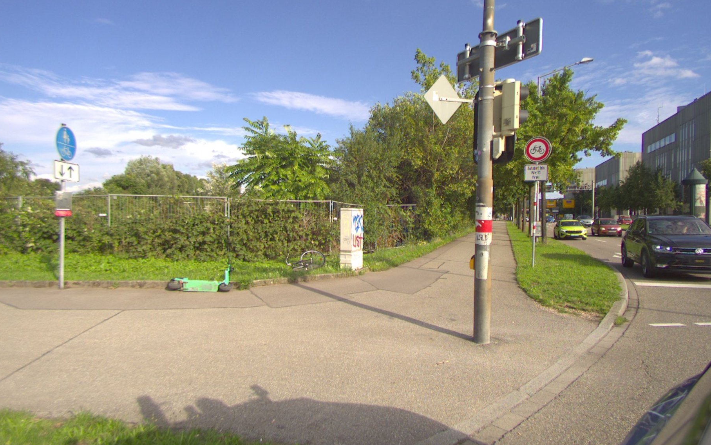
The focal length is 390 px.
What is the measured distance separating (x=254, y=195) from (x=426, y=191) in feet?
26.6

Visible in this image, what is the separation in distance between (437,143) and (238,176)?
8608 mm

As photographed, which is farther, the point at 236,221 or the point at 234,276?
the point at 236,221

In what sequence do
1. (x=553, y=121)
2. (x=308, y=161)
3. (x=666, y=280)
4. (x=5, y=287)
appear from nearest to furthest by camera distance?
(x=5, y=287) → (x=666, y=280) → (x=308, y=161) → (x=553, y=121)

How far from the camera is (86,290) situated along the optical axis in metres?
6.74

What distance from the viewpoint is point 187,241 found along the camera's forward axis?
11.0m

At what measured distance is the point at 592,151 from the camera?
1914 cm

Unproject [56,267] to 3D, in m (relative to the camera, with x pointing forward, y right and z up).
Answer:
(8.79, -6.86, -1.00)

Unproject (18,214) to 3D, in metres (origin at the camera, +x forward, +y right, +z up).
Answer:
(11.36, -10.03, 0.23)

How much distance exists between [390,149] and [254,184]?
5542 mm

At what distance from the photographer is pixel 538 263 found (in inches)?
440

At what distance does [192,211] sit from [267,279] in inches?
220

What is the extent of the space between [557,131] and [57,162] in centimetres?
1824

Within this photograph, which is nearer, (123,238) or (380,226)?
(123,238)

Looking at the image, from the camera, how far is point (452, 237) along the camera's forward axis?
866 inches

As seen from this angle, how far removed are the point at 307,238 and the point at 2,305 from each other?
27.5ft

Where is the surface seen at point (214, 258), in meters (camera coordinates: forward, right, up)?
(11.25, -4.10, -1.00)

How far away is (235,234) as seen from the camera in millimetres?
11304

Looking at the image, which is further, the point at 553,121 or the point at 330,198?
the point at 553,121

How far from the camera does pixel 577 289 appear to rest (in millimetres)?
7855

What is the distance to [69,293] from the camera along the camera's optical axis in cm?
649

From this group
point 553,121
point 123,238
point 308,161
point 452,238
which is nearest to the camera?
point 123,238

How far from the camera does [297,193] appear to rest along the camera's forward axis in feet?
44.4
